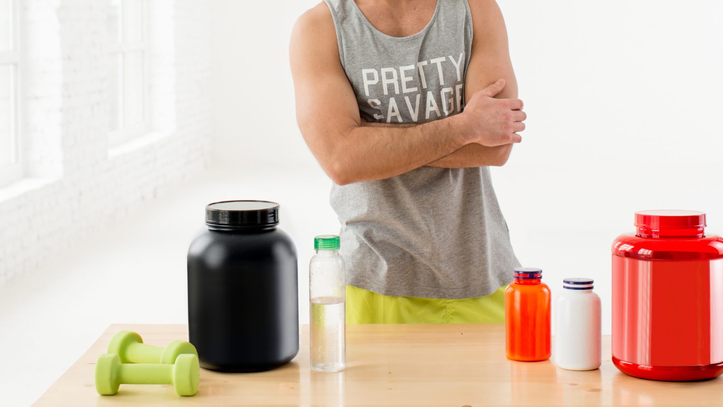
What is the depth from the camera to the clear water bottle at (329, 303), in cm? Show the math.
Edge pixels: (328, 235), (327, 372)
True size across the view ≈ 17.8 cm
Apparent size = √((328 - 327)² + (372 - 235)²) = 137 px
Focal length ≈ 970 px
Depth = focal length · true size / apparent size = 970 · 17.8 / 137 = 126.0 cm
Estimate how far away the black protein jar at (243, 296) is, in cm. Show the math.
Edge pixels: (240, 200), (244, 371)
True size across the view ≈ 21.7 cm
Apparent size = √((244 - 240)² + (371 - 200)²) = 171 px
Depth = focal length · true size / apparent size = 970 · 21.7 / 171 = 123.1 cm
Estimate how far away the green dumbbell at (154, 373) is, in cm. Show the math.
Edge pixels: (95, 374), (199, 374)
True size across the view ≈ 12.6 cm
Apparent size = 199 - 95 = 104 px
Depth = focal length · true size / apparent size = 970 · 12.6 / 104 = 117.5 cm
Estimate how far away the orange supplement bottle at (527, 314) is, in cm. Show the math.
Edge pixels: (528, 267), (528, 361)
True size across the view ≈ 12.4 cm
Apparent size = 361 - 267 = 94 px
Depth = focal length · true size / apparent size = 970 · 12.4 / 94 = 128.0 cm
